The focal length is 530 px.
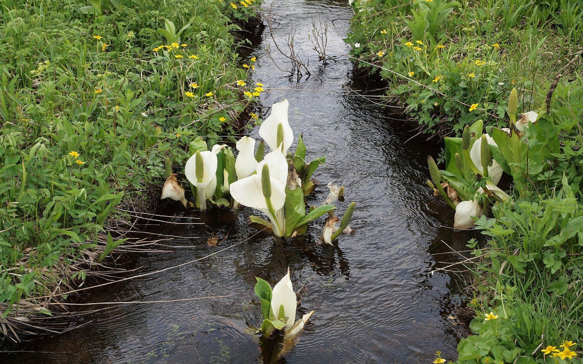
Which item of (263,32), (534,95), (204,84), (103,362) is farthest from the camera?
(263,32)

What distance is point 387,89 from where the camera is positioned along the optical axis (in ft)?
18.8

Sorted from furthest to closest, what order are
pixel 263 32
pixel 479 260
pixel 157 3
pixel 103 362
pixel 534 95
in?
pixel 263 32
pixel 157 3
pixel 534 95
pixel 479 260
pixel 103 362

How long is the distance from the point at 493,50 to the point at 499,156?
6.85 ft

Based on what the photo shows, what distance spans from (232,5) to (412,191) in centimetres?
383

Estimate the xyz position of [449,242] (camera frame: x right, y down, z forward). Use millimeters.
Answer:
(1064, 406, 3578)

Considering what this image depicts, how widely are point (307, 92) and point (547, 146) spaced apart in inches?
120

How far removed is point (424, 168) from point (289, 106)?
64.6 inches

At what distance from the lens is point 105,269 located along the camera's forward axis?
330 cm

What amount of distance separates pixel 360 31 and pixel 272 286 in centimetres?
405

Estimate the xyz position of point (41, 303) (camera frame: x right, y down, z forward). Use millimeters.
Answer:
(-1302, 632, 2760)

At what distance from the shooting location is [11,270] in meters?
2.73

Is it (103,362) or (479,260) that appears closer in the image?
(103,362)

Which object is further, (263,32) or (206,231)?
(263,32)

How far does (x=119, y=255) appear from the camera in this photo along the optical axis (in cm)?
339

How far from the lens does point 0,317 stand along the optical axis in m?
2.62

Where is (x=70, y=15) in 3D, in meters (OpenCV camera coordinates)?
(-2.09, -1.57, 5.03)

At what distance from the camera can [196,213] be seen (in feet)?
12.9

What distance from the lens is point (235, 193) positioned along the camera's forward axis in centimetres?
328

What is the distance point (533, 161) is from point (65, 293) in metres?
2.81

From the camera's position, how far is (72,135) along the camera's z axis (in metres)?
3.23

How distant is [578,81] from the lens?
3.59m

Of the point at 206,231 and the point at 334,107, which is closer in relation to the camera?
the point at 206,231
